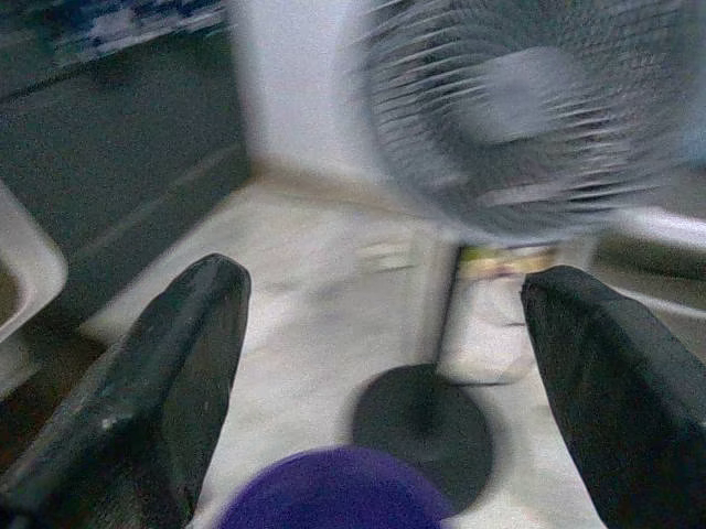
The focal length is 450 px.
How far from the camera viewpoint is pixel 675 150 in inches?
12.05

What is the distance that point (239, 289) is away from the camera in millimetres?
94

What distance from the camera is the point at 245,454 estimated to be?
0.792 metres

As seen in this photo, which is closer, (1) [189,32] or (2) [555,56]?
(2) [555,56]

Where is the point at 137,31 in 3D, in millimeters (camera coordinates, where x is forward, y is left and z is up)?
(853, 414, 442)

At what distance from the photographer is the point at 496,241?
374 millimetres

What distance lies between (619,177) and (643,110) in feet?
0.155

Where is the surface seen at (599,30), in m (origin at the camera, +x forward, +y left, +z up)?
(0.291, -0.161, 0.151)

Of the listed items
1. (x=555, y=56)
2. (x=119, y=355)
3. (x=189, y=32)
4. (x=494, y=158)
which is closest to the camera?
(x=119, y=355)

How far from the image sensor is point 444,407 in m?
0.822

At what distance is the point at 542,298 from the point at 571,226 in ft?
0.947

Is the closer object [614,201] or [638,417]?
[638,417]

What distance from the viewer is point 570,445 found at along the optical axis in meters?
0.082

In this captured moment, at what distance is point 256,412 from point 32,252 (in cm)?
57.1

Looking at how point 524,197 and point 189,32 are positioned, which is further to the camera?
point 189,32

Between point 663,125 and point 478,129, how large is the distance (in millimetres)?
122

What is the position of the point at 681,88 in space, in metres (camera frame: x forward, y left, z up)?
(0.292, -0.214, 0.113)

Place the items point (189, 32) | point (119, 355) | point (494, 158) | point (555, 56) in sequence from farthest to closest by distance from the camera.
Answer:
1. point (189, 32)
2. point (494, 158)
3. point (555, 56)
4. point (119, 355)

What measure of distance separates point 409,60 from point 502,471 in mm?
707

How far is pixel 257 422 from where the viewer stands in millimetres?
832

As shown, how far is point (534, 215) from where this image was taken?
14.08 inches

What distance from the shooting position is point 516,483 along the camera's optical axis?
2.498 feet

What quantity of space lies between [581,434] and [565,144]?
11.70 inches
